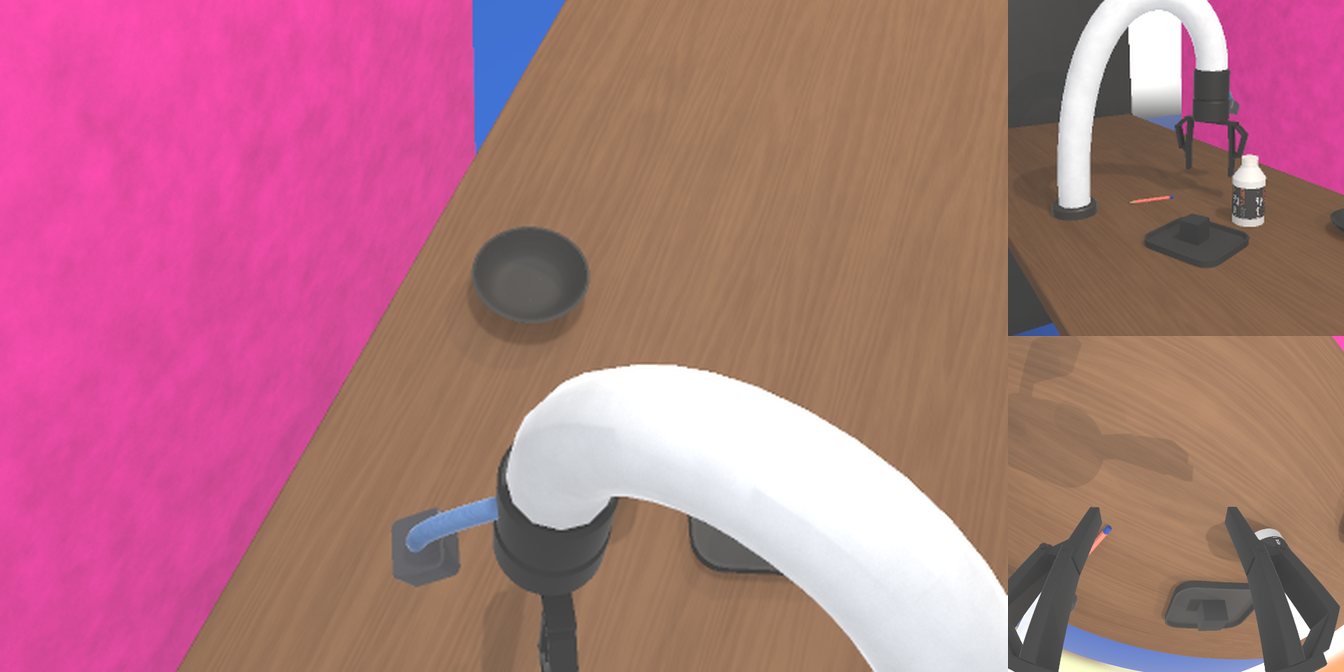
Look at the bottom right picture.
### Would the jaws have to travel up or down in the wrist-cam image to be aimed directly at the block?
Down.

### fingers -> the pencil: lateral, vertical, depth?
Left: 70 mm / down: 63 mm / forward: 49 mm.

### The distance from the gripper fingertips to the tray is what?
Around 193 mm.

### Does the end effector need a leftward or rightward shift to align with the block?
Right.

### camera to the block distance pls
Around 245 mm.

